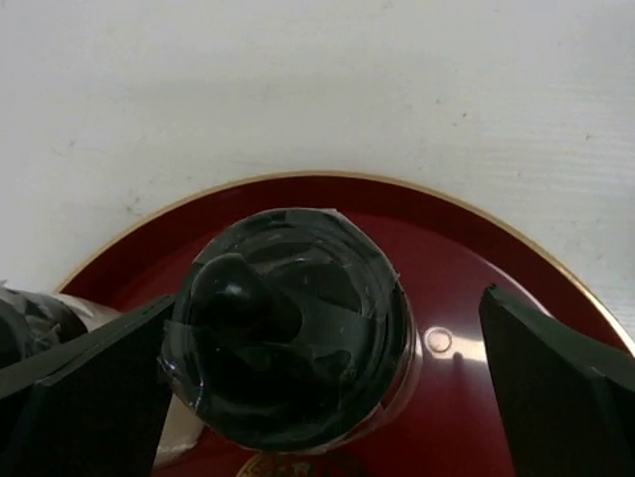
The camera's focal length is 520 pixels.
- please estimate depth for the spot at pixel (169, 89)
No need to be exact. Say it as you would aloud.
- Thirty centimetres
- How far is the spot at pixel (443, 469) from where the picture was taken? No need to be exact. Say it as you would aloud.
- Twenty-one centimetres
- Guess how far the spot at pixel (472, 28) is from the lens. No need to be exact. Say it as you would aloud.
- Twenty-eight centimetres
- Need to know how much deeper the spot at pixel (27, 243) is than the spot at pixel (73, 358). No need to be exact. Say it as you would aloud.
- Nineteen centimetres
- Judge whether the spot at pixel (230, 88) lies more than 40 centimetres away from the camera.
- No
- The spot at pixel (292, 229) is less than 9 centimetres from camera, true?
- No
